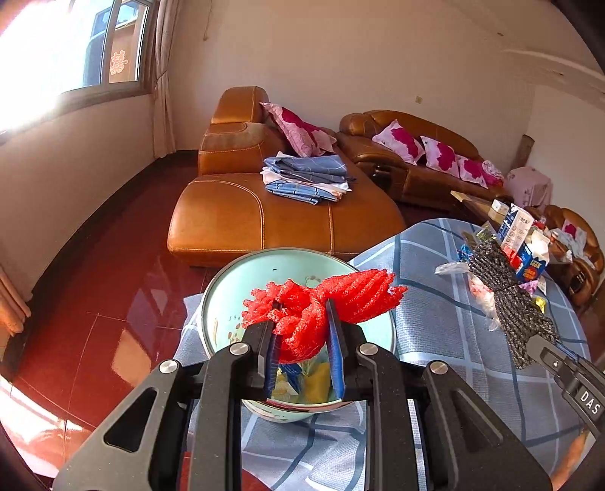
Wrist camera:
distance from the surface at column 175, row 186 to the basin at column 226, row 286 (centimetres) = 190.4
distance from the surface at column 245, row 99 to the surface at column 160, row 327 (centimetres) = 132.7
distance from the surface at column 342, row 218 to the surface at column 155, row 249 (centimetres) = 102.0
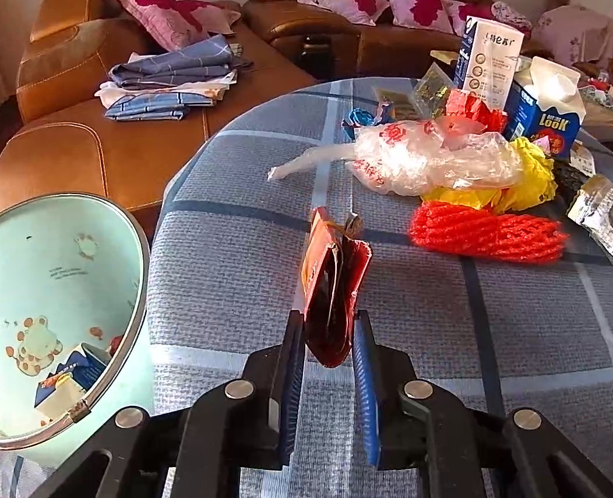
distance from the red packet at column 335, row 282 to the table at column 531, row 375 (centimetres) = 13.5
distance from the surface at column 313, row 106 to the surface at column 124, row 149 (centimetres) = 57.9
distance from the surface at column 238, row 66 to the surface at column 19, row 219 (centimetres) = 86.5
